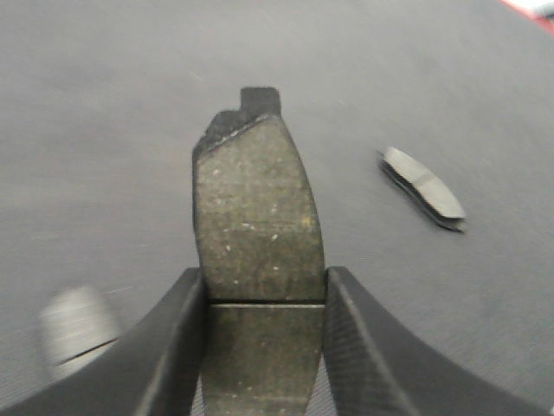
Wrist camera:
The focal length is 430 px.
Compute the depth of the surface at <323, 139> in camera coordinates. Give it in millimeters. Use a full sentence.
The surface at <323, 139> appears at a camera distance of 473 mm.
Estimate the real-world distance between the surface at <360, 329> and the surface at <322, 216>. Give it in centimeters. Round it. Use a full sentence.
The distance of the surface at <360, 329> from the surface at <322, 216> is about 32 cm.
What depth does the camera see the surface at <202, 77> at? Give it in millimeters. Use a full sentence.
Measured from the camera, the surface at <202, 77> is 512 mm away.
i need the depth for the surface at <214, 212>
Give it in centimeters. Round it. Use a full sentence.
The distance between the lens and the surface at <214, 212> is 11 cm.
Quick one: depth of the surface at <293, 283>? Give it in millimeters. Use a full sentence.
Measured from the camera, the surface at <293, 283> is 113 mm away.
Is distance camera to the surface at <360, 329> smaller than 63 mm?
No
